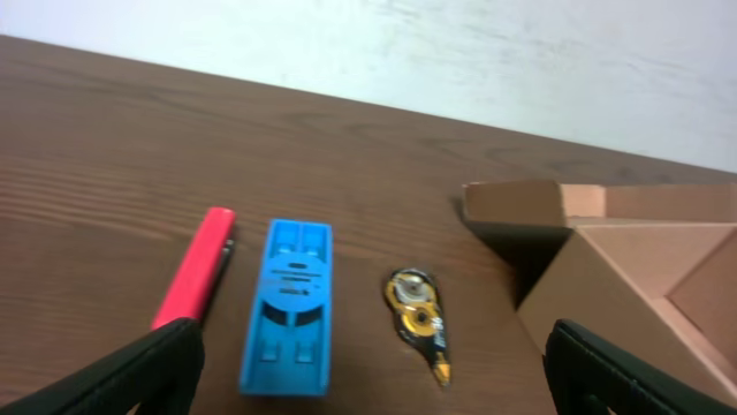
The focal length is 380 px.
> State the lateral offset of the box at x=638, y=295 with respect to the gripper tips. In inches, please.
Something like 6.0 in right.
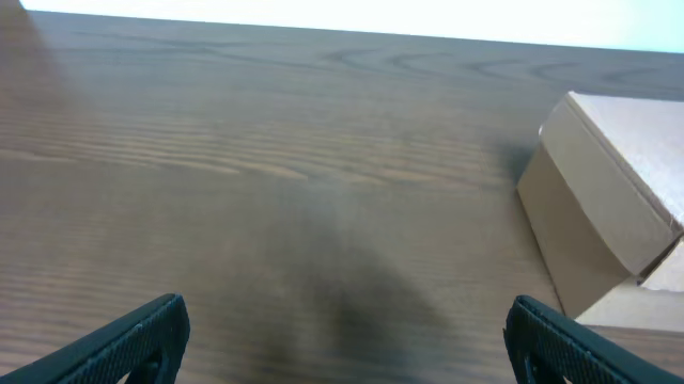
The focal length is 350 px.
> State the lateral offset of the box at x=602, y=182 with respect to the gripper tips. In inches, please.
Something like 6.0 in right.
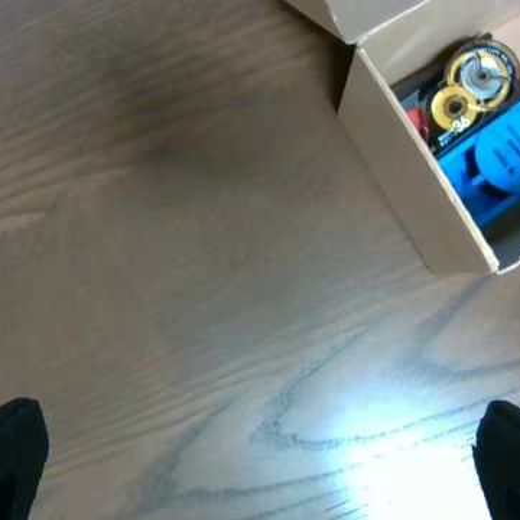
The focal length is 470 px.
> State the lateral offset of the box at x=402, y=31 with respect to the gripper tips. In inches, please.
Something like 3.1 in right.
